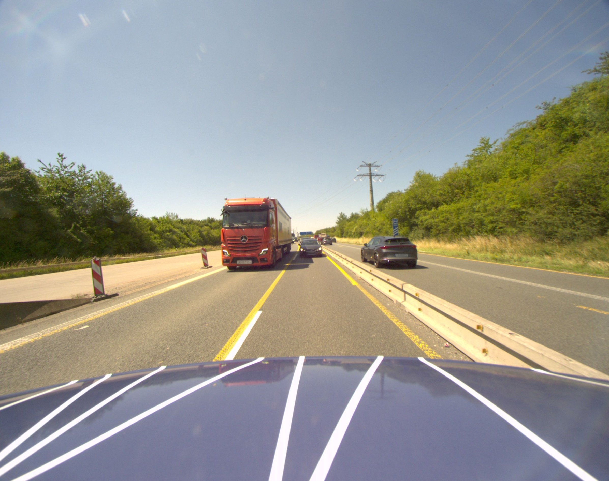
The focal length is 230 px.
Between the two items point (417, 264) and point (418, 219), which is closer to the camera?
point (417, 264)

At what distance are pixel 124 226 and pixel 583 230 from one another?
5194 centimetres

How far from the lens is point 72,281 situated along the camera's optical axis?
13.9 metres

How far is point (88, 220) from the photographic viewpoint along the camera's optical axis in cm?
3150

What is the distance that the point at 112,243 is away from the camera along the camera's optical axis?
1322 inches

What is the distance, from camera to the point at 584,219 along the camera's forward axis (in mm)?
10965

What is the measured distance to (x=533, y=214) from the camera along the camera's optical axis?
42.9 feet

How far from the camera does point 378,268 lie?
11744 millimetres

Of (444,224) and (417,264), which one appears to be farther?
(444,224)

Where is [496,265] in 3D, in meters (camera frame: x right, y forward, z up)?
(9.39, 11.45, -1.22)

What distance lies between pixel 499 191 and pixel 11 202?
44291 mm

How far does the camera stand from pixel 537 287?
269 inches

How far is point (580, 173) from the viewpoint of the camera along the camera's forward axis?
10934 mm

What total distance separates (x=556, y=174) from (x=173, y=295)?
18.7 metres

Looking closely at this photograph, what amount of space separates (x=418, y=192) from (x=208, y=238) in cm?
5387

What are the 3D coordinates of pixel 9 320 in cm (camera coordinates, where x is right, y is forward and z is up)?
(-590, 457, -159)

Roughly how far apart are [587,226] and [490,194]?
6.73m

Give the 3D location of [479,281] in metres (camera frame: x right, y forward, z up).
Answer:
(5.92, 7.88, -1.39)

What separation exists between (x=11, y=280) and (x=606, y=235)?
37008mm

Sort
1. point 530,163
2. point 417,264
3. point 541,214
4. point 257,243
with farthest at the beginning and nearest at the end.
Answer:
1. point 530,163
2. point 541,214
3. point 257,243
4. point 417,264

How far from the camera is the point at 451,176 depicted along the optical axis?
22317mm

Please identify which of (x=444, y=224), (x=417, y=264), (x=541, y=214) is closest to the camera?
(x=417, y=264)

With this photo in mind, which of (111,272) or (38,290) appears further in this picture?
(111,272)
